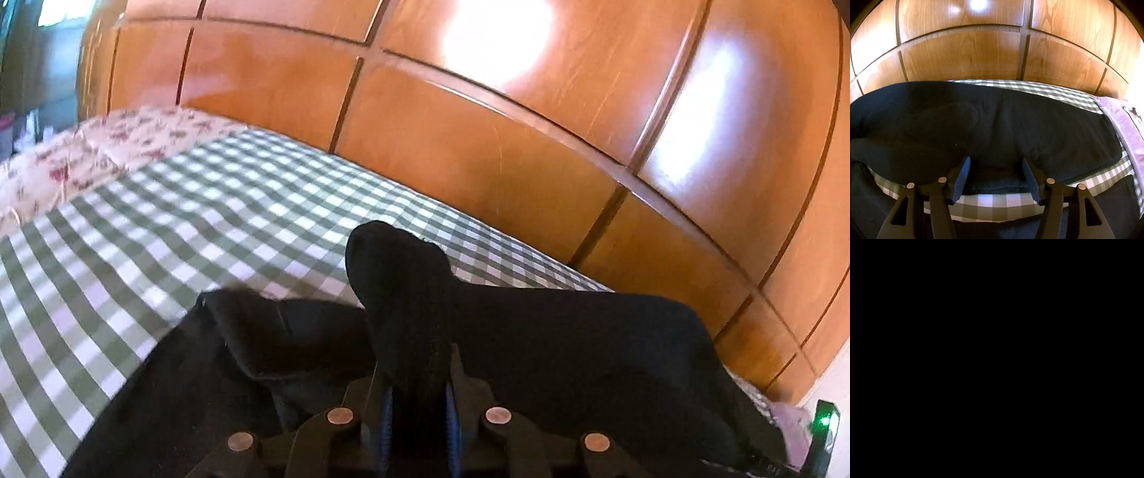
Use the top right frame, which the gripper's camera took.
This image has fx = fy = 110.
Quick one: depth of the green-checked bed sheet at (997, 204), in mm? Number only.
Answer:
97
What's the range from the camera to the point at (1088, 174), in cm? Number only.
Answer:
11.0
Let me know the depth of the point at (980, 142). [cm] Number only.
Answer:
13.6
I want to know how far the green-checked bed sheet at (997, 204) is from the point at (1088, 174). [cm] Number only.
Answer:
13.1
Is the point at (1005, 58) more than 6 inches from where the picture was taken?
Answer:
yes
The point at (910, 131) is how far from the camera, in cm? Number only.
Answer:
13.6
